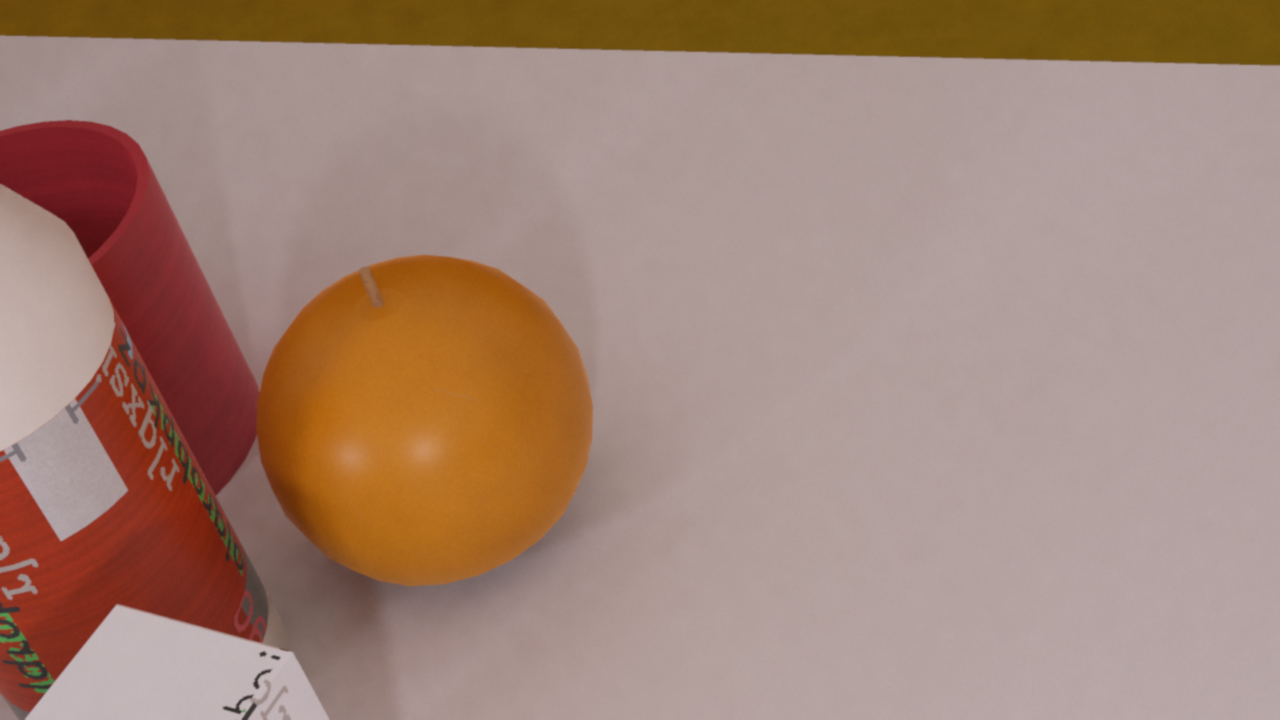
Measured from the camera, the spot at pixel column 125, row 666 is 34 centimeters away.
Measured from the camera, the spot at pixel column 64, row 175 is 52 centimeters away.
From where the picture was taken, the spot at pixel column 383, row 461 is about 41 centimeters away.
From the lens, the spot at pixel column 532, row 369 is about 43 centimeters away.
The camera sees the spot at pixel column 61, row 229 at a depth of 38 centimeters.
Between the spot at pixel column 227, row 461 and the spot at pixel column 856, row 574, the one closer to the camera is the spot at pixel column 856, row 574.
